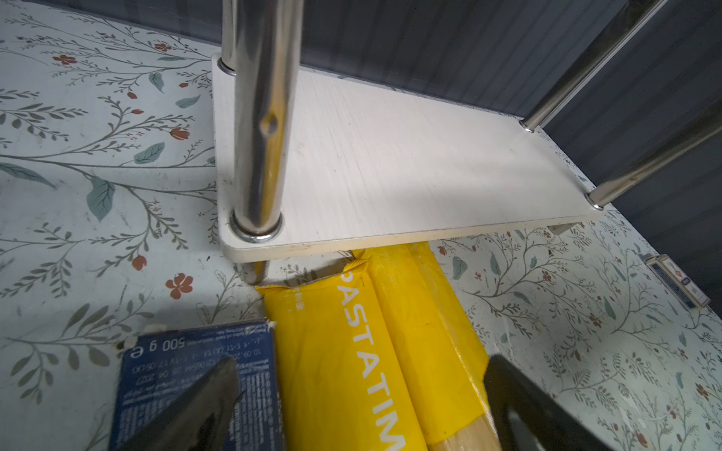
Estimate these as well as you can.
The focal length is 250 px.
Input: In this image, how far are the gripper's fingertips from the yellow bag near (442, 356)? Say it as you would aloud.
Output: one hundred twenty-three millimetres
Input: Would a move to the left bring the gripper in line with the narrow blue box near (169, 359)? Yes or no?
Output: yes
Input: How far forward until the jaws are level with the narrow blue box? Say it as you would aloud.
Output: twenty-three millimetres
